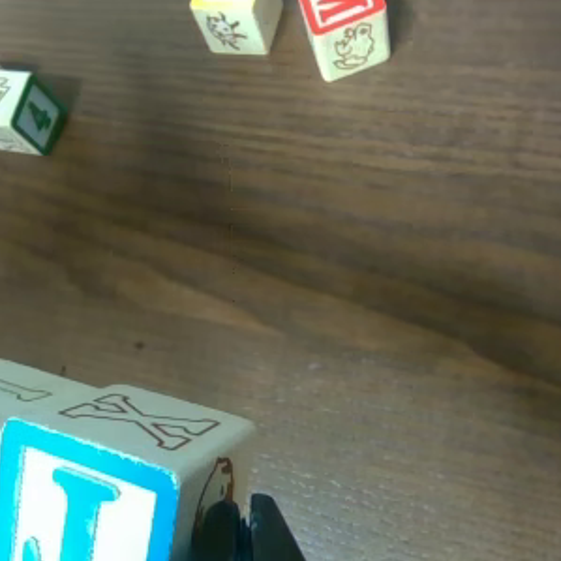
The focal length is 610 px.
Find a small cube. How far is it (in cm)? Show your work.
Pixel: (229, 25)
Endpoints: (197, 23), (278, 23)
Size in the image = 278 - 197 = 81 px
True size ≈ 3.7 cm
Depth = focal length · true size / size in the image = 610 · 3.7 / 81 = 27.9 cm
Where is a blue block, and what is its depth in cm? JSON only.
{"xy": [85, 500], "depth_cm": 8.5}
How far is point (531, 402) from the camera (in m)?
0.210
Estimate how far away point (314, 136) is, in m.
0.263
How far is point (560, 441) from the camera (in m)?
0.204
